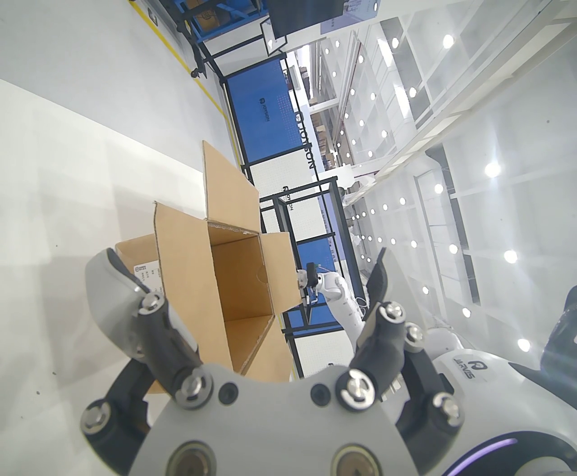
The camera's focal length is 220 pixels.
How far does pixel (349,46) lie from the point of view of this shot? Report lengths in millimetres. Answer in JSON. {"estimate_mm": 4161}
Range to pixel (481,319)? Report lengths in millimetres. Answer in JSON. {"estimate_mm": 4026}
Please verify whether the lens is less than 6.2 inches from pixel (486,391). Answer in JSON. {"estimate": false}
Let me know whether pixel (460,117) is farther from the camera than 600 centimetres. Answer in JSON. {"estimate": false}
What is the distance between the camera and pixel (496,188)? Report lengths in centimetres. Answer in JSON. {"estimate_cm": 345.1}
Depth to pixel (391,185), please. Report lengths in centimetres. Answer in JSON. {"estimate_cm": 565.0}
